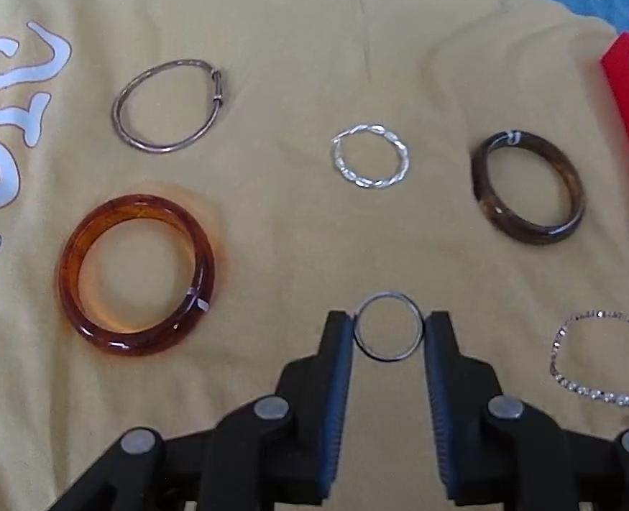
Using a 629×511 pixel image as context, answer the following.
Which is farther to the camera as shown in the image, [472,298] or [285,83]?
[285,83]

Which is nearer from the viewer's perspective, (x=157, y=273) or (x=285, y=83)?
(x=157, y=273)

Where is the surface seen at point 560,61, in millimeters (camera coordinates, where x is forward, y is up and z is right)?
(280, 150, 188)

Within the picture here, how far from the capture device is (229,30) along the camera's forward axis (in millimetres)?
259

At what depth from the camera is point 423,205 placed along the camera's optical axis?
21.9 cm

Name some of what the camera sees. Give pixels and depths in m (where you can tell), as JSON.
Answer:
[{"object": "yellow printed cloth", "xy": [324, 27], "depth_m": 0.264}, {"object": "small metal ring", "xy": [387, 325]}]

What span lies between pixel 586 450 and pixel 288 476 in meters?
0.055

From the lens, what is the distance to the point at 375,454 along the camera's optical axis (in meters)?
0.167

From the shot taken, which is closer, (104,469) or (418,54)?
(104,469)

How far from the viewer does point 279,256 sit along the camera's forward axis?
202 mm

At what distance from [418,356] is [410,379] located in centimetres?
1.1

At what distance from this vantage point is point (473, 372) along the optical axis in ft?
0.300

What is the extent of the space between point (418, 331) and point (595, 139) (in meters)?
0.194

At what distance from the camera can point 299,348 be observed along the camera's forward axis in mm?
185

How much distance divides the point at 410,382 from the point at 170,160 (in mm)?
159

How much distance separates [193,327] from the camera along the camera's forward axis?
183 millimetres

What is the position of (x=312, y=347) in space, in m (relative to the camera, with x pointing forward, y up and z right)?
(0.186, -0.039, -0.002)

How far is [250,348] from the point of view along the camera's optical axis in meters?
0.182
